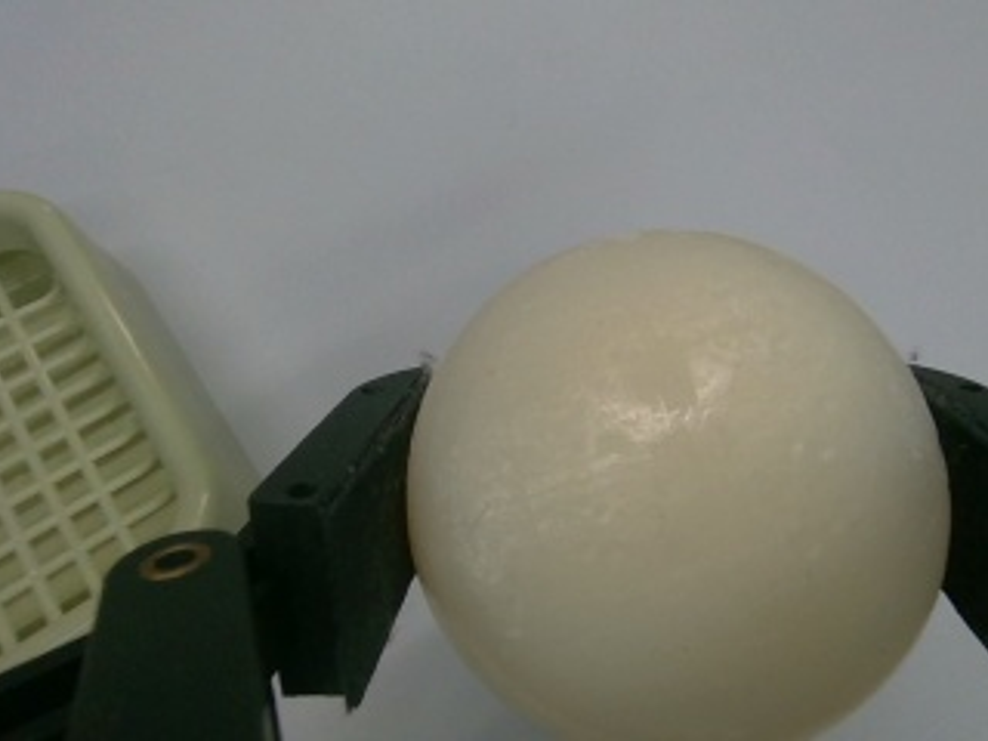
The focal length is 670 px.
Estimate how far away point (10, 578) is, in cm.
14.2
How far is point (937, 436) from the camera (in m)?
0.080
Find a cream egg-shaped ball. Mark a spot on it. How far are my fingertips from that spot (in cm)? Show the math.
Where the fingertips would meet: at (650, 415), depth ~ 11.4 cm
Cream egg-shaped ball: at (677, 495), depth ~ 6.8 cm
Forward = object depth - fingertip depth = 6.8 - 11.4 = -4.6 cm
Right of the fingertips ~ -0.1 cm
Down from the fingertips ~ 0.5 cm
Total distance = sqrt(forward**2 + right**2 + down**2) = sqrt((-4.6)**2 + (-0.1)**2 + 0.5**2) = 4.6 cm
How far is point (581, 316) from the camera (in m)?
0.076
